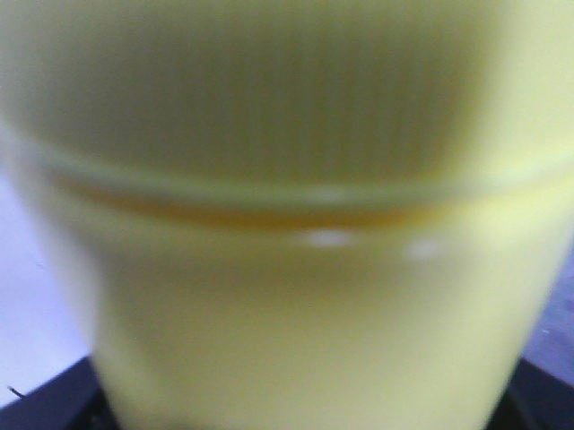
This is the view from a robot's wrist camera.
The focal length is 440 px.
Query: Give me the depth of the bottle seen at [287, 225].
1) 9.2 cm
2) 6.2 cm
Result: 1)
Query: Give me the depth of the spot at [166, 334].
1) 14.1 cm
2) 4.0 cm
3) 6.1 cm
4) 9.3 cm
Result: 3)
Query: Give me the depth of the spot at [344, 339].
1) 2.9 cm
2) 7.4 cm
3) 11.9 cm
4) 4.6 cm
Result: 2)
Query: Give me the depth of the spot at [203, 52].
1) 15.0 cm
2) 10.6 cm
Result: 1)
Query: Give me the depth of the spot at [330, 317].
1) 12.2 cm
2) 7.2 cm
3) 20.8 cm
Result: 2)
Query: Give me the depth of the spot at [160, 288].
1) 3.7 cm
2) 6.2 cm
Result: 2)
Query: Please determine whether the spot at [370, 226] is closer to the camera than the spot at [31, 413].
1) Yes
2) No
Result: 2)
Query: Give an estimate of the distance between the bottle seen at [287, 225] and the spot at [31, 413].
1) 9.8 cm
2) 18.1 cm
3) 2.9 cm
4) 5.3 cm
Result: 4)
